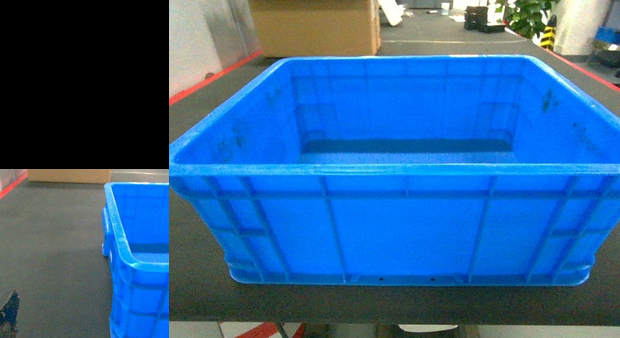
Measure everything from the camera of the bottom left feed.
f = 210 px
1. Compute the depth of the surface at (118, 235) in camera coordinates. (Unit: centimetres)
About 27.4 centimetres.
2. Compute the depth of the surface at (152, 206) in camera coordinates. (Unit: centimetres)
About 49.9 centimetres.
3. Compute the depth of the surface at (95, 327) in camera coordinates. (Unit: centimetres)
About 34.9 centimetres.
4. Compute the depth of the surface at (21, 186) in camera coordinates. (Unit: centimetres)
About 111.6 centimetres.
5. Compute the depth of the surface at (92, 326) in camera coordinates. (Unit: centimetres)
About 35.0 centimetres.
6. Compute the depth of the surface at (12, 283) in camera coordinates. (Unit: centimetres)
About 44.5 centimetres.
